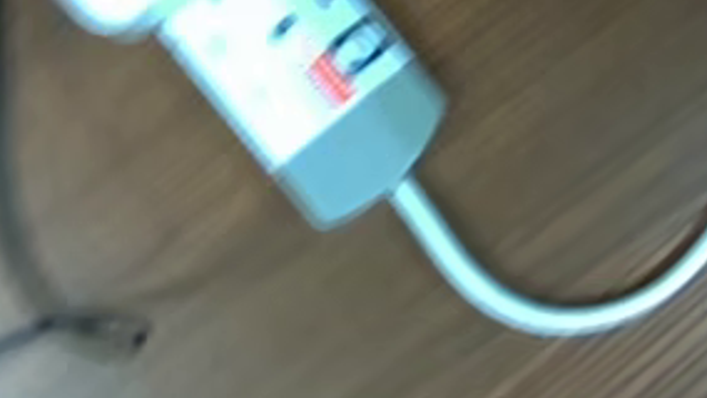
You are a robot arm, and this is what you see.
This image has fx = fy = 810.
distance camera pixel (608, 242)
Measure in mm.
Answer: 327 millimetres
Estimate how far from the lens pixel (125, 95) is. Measure in mm.
Answer: 328 millimetres
How long would a straight line from pixel (608, 242) to pixel (73, 272) be? Measure in mm.
Answer: 217 millimetres
Estimate the distance between the camera and pixel (252, 374). Measure in mm.
Answer: 334 millimetres
Any idea how far pixel (31, 235) is from pixel (125, 95)? Measure in mm.
Answer: 68 millimetres
what is distance of pixel (73, 272) to the camera
Measure in mm.
Answer: 333 millimetres
Can you tell how far pixel (133, 157) is from the camera? Measure in mm.
Answer: 330 millimetres
Give me the depth of pixel (479, 43). Measure in mm.
Answer: 323 millimetres
